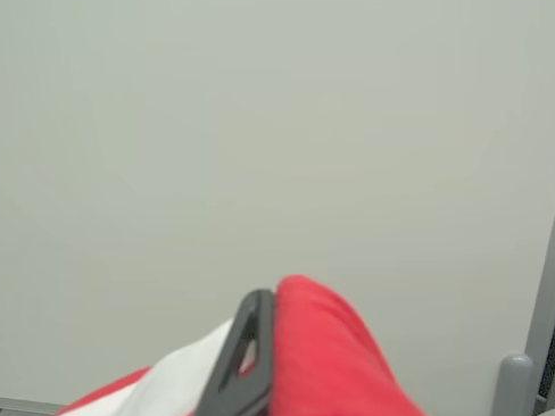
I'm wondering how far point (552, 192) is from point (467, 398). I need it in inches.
My estimate is 11 in.
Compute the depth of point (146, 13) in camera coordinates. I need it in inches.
Roughly 25 in.
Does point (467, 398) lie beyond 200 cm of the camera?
no
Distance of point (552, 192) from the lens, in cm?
Estimated at 63 cm.
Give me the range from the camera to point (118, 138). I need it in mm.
The depth is 690 mm.
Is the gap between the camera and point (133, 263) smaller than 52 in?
yes
